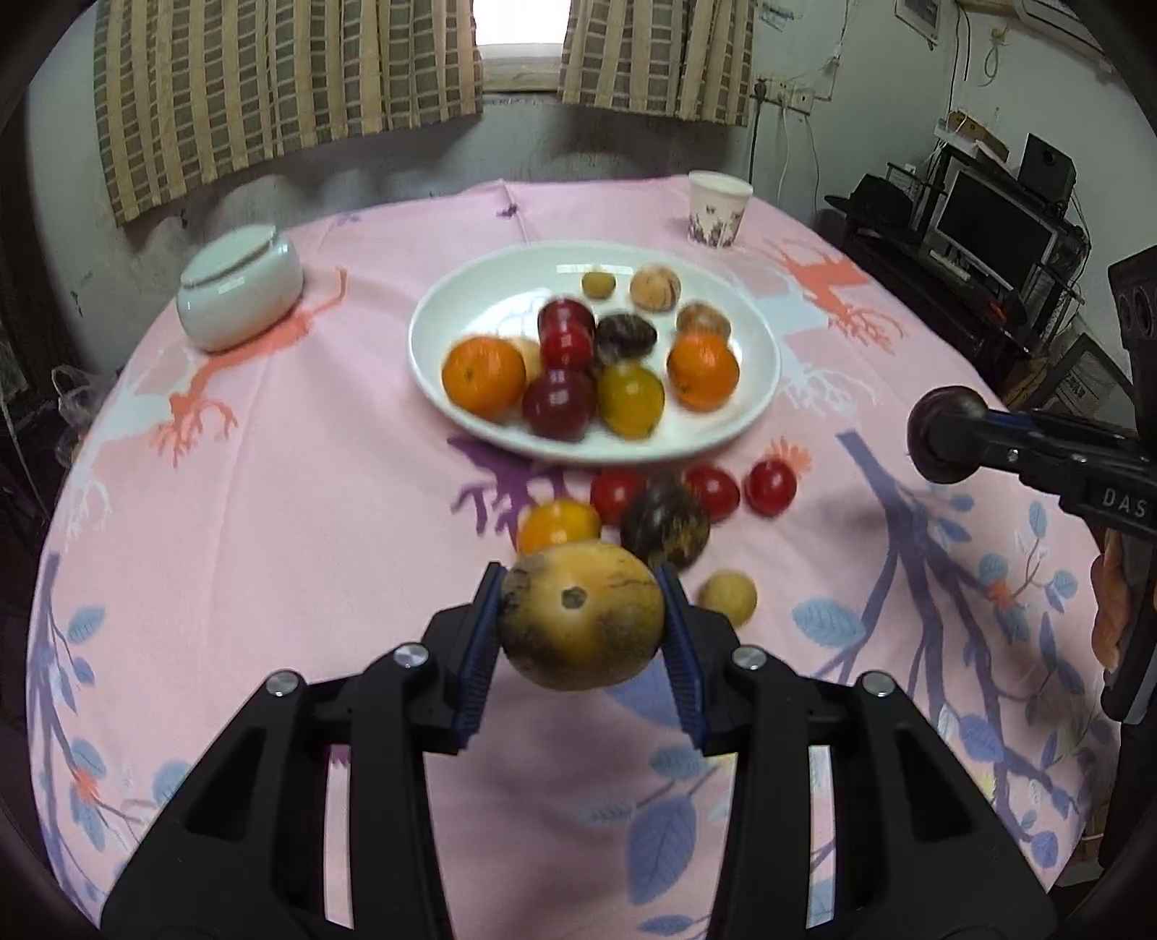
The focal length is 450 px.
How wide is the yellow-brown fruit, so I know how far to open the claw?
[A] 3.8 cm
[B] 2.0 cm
A
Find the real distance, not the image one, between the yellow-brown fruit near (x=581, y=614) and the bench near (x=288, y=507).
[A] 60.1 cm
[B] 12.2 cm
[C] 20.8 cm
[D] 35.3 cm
C
